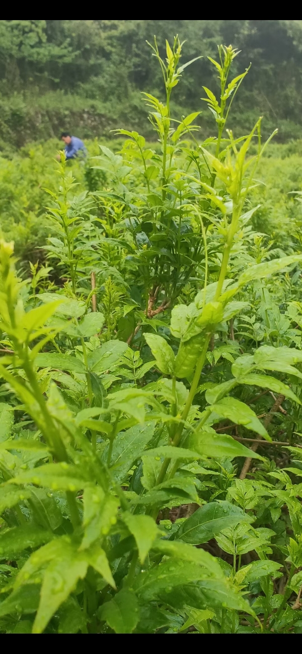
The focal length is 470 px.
* **the serrated leaf @ (166,577) camera depth:** 51 cm.
* **less depth (the dark green leaf @ (210,522) vs the pale green new leaf @ (218,444)):** The pale green new leaf.
* **depth of the surface at (34,324):** 45 cm.
* **the surface at (108,511)/the green leaf @ (207,595) closer to camera:** The surface at (108,511).
* **viewer distance to the surface at (44,507):** 57 cm.
* **the surface at (46,414) camera range:** 46 cm.
